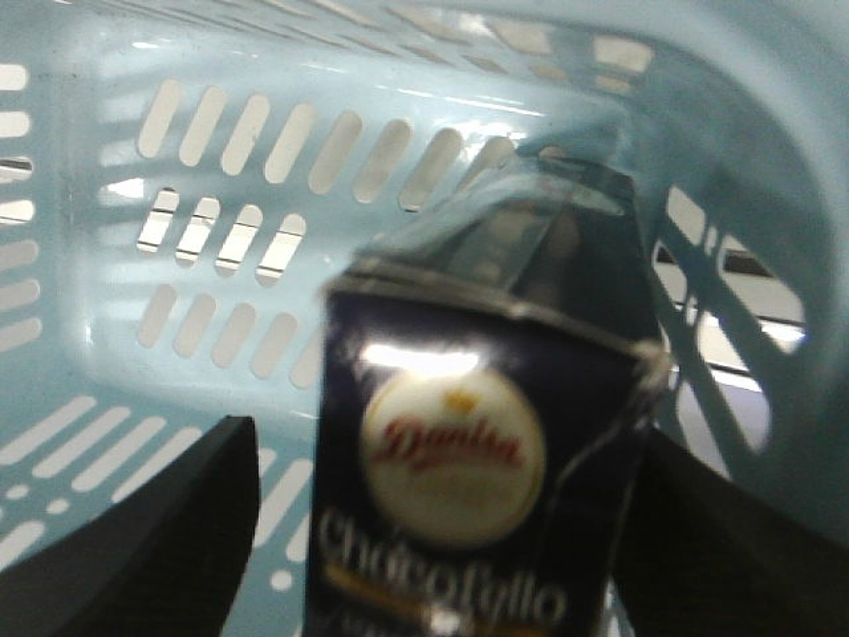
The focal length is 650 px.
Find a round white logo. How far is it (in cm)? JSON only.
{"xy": [453, 447], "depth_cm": 7.6}
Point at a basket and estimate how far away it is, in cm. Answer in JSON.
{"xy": [204, 153], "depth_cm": 23.7}
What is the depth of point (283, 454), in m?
0.251
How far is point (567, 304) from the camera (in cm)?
7.6
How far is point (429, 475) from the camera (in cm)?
7.7
